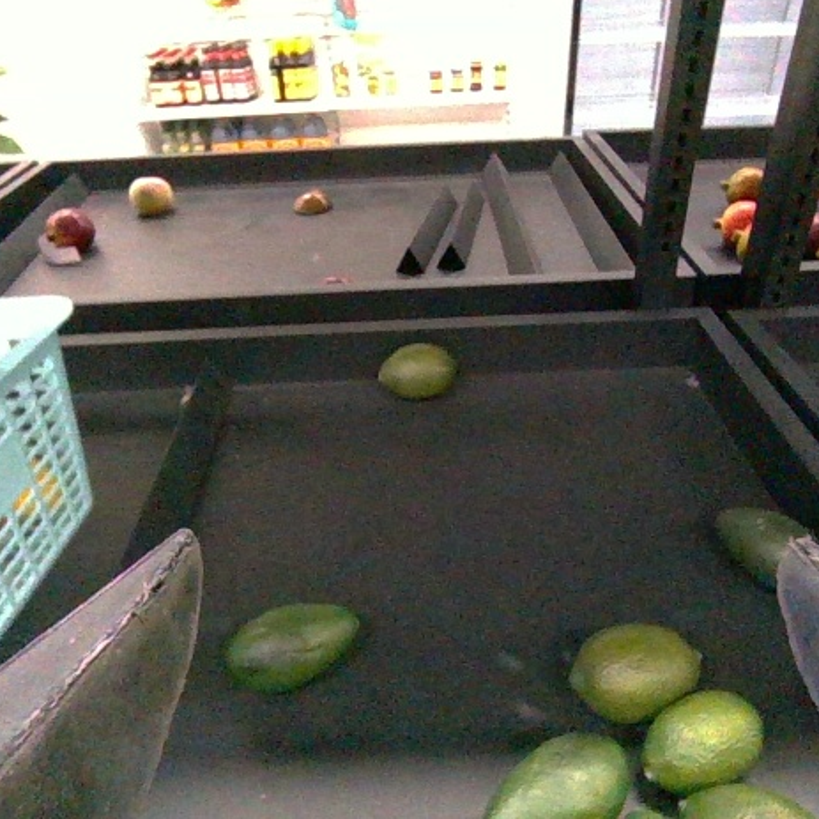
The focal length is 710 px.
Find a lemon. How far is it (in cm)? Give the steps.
Pixel: (630, 669)
Edges: (594, 711), (673, 632)
Size in the image = √((673 − 594)² + (711 − 632)²) = 112 px
Actual size ≈ 8.0 cm
Depth = focal length × actual size / size in the image = 710 × 8.0 / 112 = 50.7 cm
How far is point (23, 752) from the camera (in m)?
0.063
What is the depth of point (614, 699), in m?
0.470
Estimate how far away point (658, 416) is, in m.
0.819
